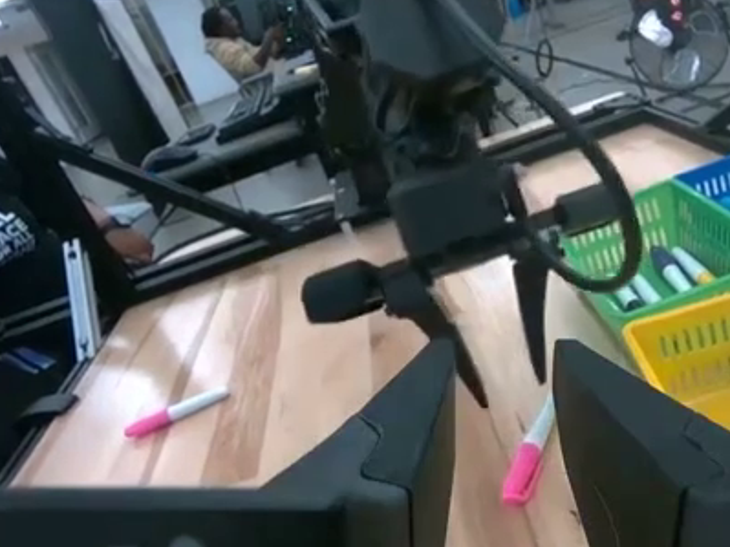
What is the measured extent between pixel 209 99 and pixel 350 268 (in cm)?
412.7

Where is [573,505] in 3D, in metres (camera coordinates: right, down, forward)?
(0.110, 0.123, 0.303)

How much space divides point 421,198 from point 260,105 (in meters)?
1.096

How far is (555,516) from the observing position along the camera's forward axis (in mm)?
302

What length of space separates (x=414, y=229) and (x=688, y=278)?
0.254 metres

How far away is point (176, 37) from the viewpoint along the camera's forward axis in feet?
13.364

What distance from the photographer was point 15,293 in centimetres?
88.7

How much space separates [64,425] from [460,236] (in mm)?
473

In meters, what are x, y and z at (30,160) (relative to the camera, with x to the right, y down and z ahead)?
(-0.374, -0.129, 0.719)

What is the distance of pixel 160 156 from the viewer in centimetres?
125.9

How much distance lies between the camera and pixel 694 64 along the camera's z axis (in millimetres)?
2974

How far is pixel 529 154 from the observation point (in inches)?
29.57

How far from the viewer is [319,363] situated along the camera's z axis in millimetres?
520

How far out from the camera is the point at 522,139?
0.792 metres

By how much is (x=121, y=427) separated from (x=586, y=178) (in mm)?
531

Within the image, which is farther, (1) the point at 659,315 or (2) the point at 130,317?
(2) the point at 130,317

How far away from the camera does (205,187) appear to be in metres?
1.196

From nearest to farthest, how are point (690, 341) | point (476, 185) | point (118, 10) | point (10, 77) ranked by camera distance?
point (476, 185) → point (690, 341) → point (10, 77) → point (118, 10)

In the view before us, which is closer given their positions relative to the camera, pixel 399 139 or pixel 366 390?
pixel 399 139

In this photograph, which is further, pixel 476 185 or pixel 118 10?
pixel 118 10

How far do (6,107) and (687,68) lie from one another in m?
3.295

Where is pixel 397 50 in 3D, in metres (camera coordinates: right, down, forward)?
(0.015, -0.100, 0.263)

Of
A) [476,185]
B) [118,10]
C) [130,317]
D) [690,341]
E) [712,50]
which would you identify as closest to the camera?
[476,185]
